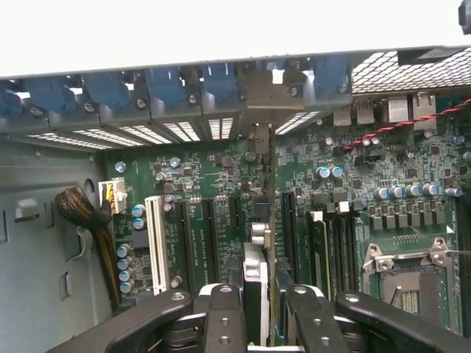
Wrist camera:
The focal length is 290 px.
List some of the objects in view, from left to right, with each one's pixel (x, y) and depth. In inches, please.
1. blue plastic clip: [53, 94]; 4.0 in
2. black cable bundle: [73, 204]; 6.1 in
3. blue plastic clip: [109, 89]; 4.0 in
4. silver capacitor: [123, 264]; 8.6 in
5. silver capacitor: [124, 250]; 8.6 in
6. silver capacitor: [126, 287]; 8.6 in
7. white PCI slot: [157, 239]; 8.4 in
8. blue plastic clip: [165, 84]; 4.0 in
9. black PCIe slot: [182, 212]; 8.5 in
10. black PCIe slot: [210, 234]; 8.8 in
11. blue plastic clip: [219, 79]; 4.1 in
12. black PCIe slot: [234, 202]; 8.6 in
13. black PCIe slot: [288, 201]; 8.7 in
14. blue plastic clip: [330, 70]; 4.1 in
15. green motherboard: [375, 216]; 9.1 in
16. silver capacitor: [380, 193]; 8.8 in
17. silver capacitor: [411, 190]; 8.9 in
18. silver capacitor: [427, 189]; 8.9 in
19. silver capacitor: [452, 192]; 9.1 in

